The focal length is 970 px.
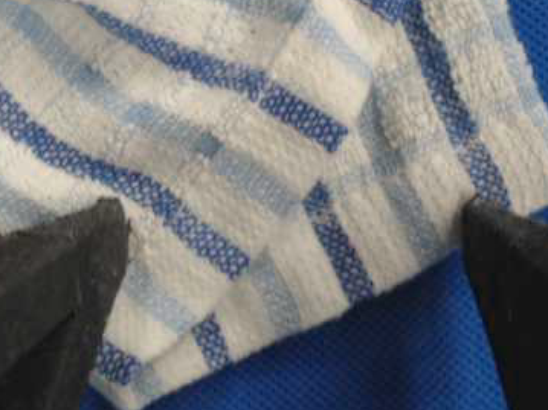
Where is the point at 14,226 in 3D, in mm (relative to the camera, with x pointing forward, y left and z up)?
(164, 44, -4)

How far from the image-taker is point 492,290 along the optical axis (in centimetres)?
14.8

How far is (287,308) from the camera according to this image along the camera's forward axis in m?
0.17

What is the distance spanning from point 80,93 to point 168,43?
18 millimetres

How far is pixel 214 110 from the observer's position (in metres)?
0.16

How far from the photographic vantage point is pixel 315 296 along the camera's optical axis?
0.564 feet

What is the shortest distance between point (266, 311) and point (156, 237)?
24mm

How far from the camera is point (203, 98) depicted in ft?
0.53

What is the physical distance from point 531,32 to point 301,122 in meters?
0.05

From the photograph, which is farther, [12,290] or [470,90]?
[470,90]

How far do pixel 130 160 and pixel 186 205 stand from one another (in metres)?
0.01

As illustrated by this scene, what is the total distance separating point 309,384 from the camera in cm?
18.5

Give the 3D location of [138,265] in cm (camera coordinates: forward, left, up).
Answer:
(16.8, 2.3, -1.1)

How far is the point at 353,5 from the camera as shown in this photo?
6.40 inches

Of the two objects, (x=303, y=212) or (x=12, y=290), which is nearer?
(x=12, y=290)

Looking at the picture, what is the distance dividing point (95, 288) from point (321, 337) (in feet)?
0.17

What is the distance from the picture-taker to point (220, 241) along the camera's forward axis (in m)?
0.17

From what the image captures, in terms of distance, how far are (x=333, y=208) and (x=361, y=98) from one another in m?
0.02

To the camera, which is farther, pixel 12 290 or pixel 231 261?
pixel 231 261

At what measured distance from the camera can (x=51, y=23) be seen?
0.533ft

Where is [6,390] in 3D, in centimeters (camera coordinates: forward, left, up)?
(13.6, 3.7, -2.6)
